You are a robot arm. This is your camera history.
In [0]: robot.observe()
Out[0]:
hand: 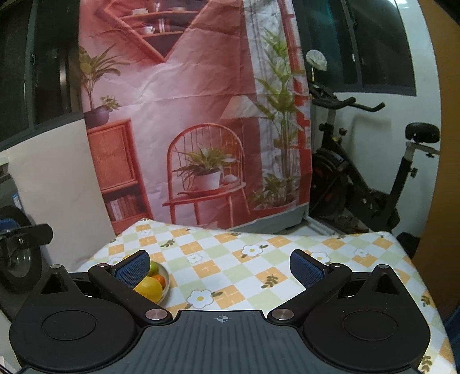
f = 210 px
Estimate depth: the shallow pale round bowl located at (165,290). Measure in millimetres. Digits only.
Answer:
425
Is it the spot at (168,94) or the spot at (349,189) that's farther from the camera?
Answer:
spot at (349,189)
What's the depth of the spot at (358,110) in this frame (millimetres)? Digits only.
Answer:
1187
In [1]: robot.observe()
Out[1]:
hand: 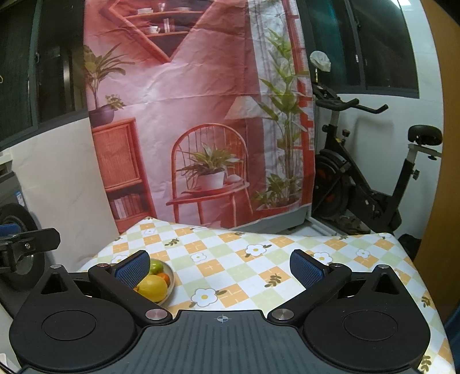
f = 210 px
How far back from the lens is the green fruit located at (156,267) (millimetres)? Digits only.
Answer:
480
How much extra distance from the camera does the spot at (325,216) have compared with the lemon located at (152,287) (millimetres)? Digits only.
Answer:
1042
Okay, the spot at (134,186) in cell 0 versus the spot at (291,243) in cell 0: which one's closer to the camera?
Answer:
spot at (291,243) in cell 0
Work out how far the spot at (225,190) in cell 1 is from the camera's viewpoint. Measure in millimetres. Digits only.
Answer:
1148
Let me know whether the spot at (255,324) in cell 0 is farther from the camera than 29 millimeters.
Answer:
yes
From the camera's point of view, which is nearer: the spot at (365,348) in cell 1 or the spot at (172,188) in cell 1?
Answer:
spot at (365,348) in cell 1
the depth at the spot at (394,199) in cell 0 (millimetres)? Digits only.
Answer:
871
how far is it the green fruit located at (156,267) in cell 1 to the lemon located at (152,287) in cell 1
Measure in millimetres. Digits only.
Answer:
106
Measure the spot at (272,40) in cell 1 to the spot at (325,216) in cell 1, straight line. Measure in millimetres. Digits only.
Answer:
1220
